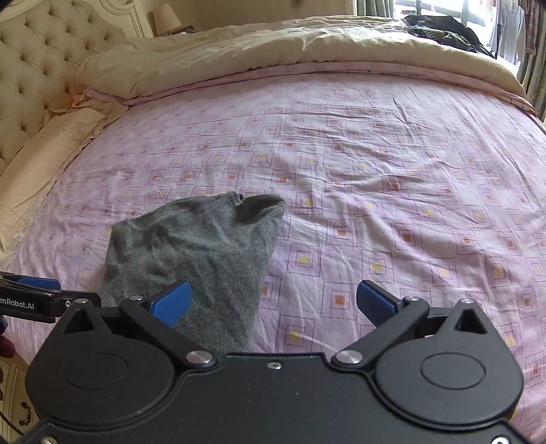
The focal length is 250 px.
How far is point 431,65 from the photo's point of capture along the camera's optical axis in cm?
56.7

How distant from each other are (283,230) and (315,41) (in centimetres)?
65.1

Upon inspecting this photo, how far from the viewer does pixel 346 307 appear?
24.1cm

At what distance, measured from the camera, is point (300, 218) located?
32.6 cm

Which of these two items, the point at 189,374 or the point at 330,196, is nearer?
the point at 189,374

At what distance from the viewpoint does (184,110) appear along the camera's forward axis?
63.2 cm

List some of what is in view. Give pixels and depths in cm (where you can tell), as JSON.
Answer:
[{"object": "pink bedsheet", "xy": [375, 171], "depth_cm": 35.8}, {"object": "rolled beige duvet", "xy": [273, 51], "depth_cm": 64.8}, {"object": "headboard", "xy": [41, 61]}, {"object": "grey knitted garment", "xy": [205, 246], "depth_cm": 26.3}]

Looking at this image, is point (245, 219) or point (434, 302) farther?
point (245, 219)

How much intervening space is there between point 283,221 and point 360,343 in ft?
0.873

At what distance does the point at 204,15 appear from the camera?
1803mm

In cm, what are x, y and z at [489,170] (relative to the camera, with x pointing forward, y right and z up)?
(32.3, 37.6, 9.5)

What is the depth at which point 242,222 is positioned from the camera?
0.303 meters

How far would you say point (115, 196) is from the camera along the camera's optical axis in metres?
0.429

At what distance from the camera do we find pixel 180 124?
569mm

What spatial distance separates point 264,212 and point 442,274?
22.1 centimetres

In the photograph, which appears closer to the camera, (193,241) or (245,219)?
(193,241)

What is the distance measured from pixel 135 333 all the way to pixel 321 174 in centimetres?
33.8

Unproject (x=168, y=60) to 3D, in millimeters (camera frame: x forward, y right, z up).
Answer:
(768, -412, 628)
